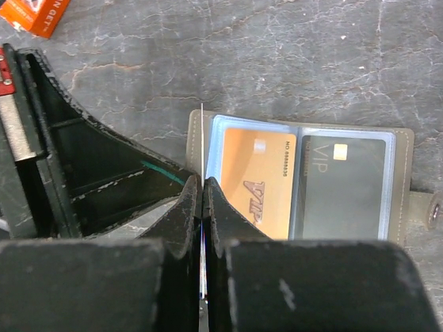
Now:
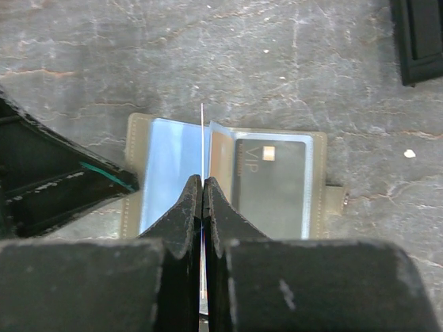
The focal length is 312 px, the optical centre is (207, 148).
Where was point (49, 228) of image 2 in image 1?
[110, 226]
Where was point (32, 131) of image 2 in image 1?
[96, 132]
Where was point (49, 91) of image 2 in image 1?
[119, 85]
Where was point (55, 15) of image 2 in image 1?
[124, 9]
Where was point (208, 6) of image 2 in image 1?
out of view
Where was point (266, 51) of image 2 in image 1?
[343, 37]
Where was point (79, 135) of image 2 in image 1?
[146, 128]
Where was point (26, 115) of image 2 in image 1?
[89, 117]
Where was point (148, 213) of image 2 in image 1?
hidden
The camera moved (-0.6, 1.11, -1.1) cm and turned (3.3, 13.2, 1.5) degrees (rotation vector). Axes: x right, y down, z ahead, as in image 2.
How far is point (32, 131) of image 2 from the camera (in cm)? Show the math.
Same point in image 1: (96, 132)
Lens distortion: small
Corrected for the turn = (96, 132) rotated by (-3.3, -13.2, -1.5) degrees = (6, 154)
Shift in x = 6 - 32 = -26 px
Pixels from centre = 6 - 207 = -201 px
Depth = (focal length * move right - pixels from centre * move ahead) / shift = (312 * (-0.6) - (-201) * (-1.1)) / (-26) = (-187.2 - 221.1) / (-26) = -408.3 / (-26) = 15.7 cm
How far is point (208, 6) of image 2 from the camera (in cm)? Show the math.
Same point in image 1: out of view, so can't triangulate
Estimated depth ≈ 26.4 cm
